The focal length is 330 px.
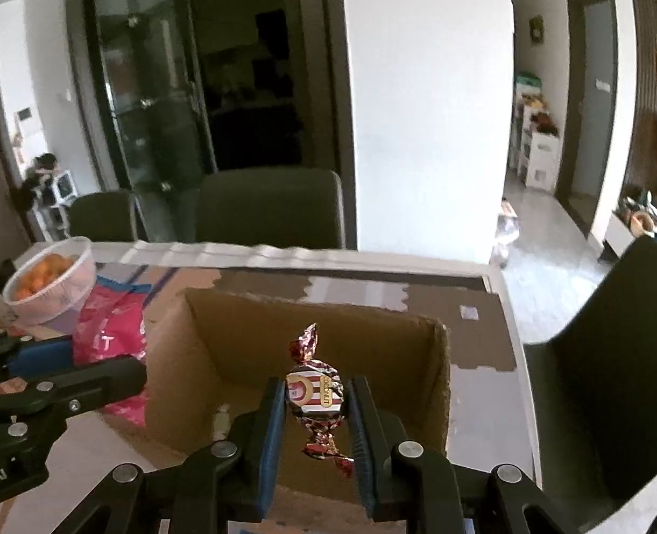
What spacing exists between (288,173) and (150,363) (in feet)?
1.871

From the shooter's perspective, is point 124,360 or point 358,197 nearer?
point 124,360

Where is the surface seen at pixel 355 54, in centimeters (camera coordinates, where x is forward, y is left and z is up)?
(102.6, -10.5, 77.4)

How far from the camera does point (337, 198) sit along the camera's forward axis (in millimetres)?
698

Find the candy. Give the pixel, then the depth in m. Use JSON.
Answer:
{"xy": [315, 395], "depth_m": 0.109}

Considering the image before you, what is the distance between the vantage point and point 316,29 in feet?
3.654

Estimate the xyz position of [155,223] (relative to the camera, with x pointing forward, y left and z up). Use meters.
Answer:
(1.889, 1.086, 0.297)

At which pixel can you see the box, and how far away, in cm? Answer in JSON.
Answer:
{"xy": [383, 357], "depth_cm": 26.8}

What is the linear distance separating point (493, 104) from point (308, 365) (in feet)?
4.089

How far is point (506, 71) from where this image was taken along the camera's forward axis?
2.995 feet

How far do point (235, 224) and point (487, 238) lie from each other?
105.2 centimetres

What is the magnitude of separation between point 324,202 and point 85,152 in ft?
5.846

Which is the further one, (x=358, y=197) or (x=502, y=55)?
(x=358, y=197)

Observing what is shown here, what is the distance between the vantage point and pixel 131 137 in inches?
62.12

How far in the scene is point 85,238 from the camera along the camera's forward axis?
0.621 meters

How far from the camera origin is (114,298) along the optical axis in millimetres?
124

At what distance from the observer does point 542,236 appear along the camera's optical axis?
2121 mm

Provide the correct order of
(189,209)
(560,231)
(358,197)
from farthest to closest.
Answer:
(560,231) → (189,209) → (358,197)

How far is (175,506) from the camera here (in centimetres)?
5.1
